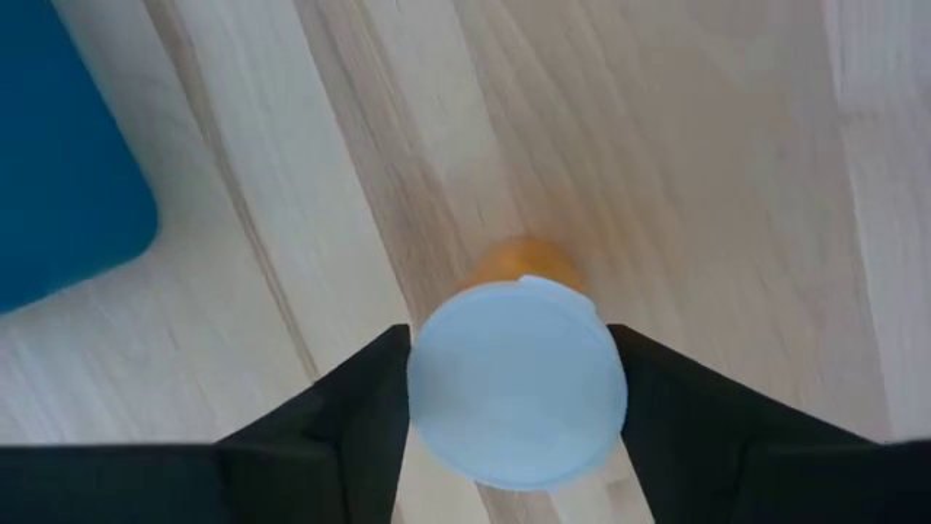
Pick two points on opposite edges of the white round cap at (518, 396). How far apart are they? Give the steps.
True size ≈ 4.5 cm
Edge pixels: (497, 283), (535, 488)
Size in pixels = sqrt((535 - 497)^2 + (488 - 283)^2) = 208 px
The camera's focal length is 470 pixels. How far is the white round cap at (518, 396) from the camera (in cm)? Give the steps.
Distance = focal length * true size / size in pixels = 470 * 4.5 / 208 = 10.2 cm
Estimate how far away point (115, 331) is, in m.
0.185
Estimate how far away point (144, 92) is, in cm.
16.0
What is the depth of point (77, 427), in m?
0.200
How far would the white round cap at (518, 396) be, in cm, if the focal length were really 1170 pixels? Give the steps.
Distance = focal length * true size / size in pixels = 1170 * 4.5 / 208 = 25.3 cm
